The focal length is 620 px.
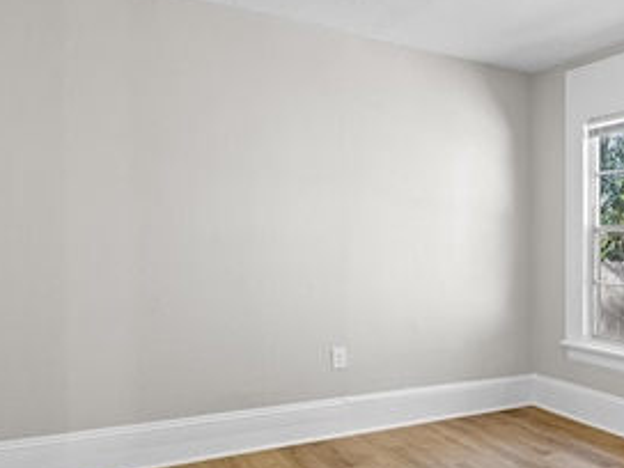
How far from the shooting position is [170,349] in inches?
144

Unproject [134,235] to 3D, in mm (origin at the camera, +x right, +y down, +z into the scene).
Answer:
(-883, 9, 3623)

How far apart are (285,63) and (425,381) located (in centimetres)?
226

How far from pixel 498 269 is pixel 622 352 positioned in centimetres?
113

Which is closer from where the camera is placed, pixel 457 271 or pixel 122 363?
pixel 122 363

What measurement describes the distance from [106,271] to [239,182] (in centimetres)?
84

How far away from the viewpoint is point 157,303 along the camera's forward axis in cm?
365

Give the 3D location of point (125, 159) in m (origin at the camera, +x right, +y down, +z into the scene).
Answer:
(-0.92, -0.39, 3.61)

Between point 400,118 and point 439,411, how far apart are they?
203 centimetres

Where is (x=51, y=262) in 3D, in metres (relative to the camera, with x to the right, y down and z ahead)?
(-1.23, 0.15, 3.50)

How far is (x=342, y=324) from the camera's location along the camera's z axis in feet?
13.1

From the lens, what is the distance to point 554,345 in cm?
426

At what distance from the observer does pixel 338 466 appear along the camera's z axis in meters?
3.40

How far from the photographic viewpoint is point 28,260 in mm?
3464

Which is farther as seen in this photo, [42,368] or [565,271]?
[565,271]

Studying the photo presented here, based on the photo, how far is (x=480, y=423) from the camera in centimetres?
403

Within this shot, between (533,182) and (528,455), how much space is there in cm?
210

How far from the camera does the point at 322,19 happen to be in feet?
12.6

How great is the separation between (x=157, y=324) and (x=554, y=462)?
2.30 m

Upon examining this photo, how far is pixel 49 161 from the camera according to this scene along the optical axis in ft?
11.5
